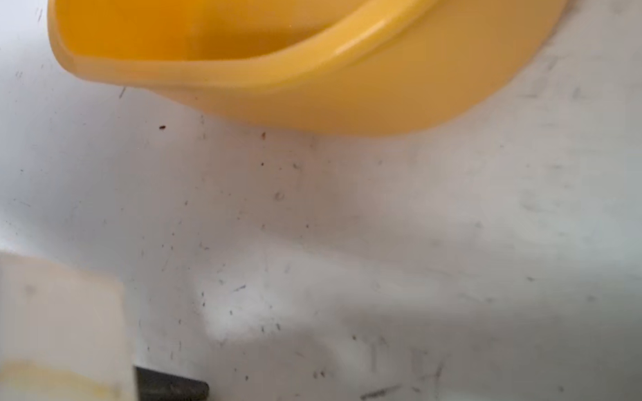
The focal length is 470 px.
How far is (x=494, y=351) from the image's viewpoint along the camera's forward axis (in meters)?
0.122

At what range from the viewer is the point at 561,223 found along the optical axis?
12.3 cm

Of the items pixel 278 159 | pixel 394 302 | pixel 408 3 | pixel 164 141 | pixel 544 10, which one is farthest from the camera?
pixel 164 141

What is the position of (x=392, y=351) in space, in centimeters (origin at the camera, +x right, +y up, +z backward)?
(1.8, -3.8, -13.3)

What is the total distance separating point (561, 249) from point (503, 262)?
0.037 ft

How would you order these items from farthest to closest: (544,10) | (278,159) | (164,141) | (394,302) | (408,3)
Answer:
(164,141) > (278,159) > (394,302) > (544,10) > (408,3)

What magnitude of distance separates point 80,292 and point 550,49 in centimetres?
12.4

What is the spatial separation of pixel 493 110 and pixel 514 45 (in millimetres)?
24

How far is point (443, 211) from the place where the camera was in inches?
5.35

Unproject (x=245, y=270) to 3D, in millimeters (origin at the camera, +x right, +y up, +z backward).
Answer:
(-27, -23, -164)

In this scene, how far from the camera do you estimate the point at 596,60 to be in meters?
0.128

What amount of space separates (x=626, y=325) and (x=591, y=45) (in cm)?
6.0

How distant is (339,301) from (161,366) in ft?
0.263

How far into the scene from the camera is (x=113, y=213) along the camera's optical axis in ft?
0.697

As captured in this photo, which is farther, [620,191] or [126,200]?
[126,200]

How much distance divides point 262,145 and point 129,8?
0.243 ft

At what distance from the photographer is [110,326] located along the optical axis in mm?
54

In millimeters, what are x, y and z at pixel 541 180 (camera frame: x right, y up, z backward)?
(49, 4, -127)

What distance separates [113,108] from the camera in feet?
0.770

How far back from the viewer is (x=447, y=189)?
13.7 cm

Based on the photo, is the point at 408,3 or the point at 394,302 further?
the point at 394,302

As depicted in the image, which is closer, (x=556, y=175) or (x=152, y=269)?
(x=556, y=175)

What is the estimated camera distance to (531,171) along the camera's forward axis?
5.05 inches
